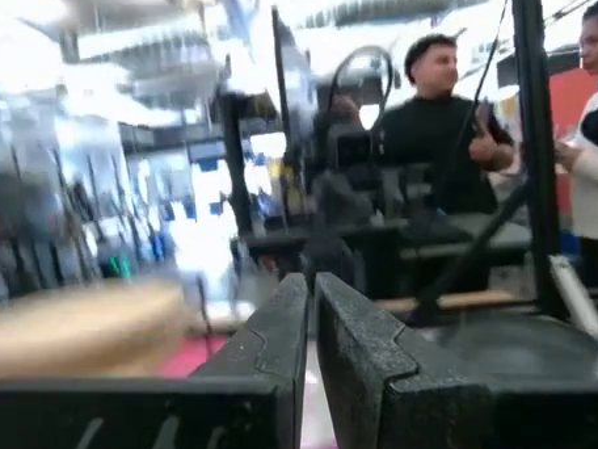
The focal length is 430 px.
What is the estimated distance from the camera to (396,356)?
0.065 m

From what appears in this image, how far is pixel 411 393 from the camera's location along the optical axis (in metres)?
0.054

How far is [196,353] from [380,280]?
52.7 centimetres

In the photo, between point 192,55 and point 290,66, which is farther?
point 192,55

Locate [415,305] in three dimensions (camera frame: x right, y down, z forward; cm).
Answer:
(20.2, 14.2, 75.8)

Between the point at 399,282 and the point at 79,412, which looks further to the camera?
the point at 399,282

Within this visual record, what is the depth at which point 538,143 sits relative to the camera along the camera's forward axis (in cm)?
71.6

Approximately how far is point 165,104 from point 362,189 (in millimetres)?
4154

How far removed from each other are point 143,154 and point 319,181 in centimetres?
416.3

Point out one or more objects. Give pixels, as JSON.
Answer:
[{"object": "table", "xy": [85, 323]}]

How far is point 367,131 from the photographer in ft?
1.678

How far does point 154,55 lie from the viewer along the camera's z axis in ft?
12.921

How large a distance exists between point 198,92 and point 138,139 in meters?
0.783

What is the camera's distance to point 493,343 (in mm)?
622

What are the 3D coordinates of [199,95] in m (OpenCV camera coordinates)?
(-1.001, -1.302, 4.214)

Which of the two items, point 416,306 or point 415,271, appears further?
point 415,271

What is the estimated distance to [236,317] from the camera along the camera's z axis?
34.12 inches

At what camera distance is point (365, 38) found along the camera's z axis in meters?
3.807
